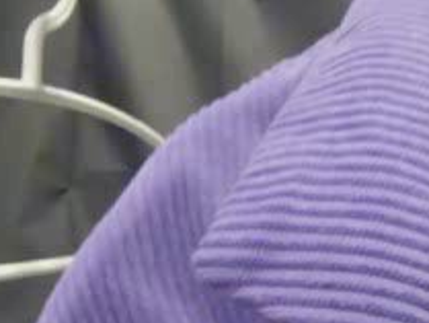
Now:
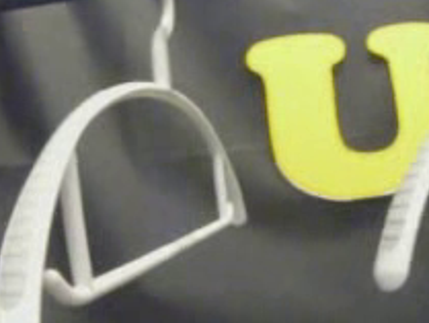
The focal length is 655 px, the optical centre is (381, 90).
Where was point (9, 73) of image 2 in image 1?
[106, 78]
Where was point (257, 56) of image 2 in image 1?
hidden
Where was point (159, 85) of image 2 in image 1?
[11, 79]
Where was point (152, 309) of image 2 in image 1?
out of view
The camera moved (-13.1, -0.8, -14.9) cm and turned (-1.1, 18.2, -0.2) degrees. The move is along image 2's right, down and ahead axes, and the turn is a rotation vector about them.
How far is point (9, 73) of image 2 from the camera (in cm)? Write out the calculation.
Same point in image 1: (106, 78)
Lens distortion: too large to triangulate
Depth ≈ 101.1 cm
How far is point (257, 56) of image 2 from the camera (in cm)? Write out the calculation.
Same point in image 1: hidden, so can't triangulate
Depth ≈ 106.5 cm
